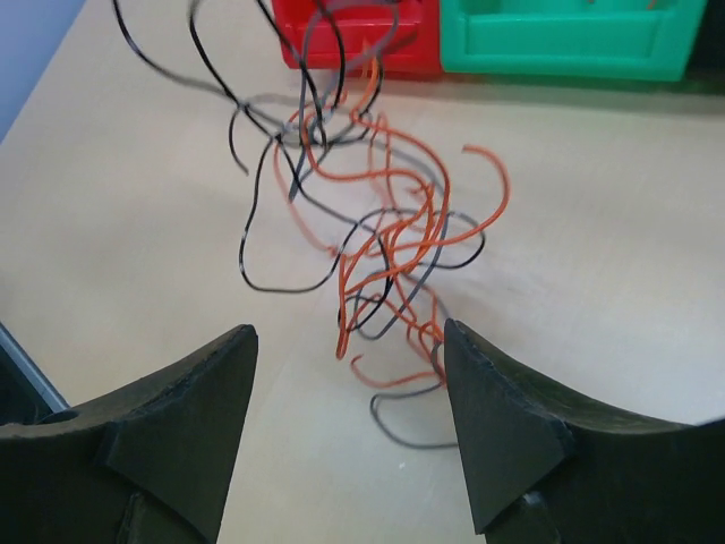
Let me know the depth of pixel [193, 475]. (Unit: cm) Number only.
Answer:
9
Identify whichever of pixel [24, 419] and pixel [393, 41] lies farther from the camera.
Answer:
pixel [24, 419]
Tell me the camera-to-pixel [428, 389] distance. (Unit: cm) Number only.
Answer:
24
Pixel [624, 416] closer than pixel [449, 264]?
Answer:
Yes.
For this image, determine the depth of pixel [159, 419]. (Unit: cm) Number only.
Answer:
8
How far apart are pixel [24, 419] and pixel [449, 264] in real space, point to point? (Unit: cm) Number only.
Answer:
37
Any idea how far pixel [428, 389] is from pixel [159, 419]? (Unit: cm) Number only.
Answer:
18
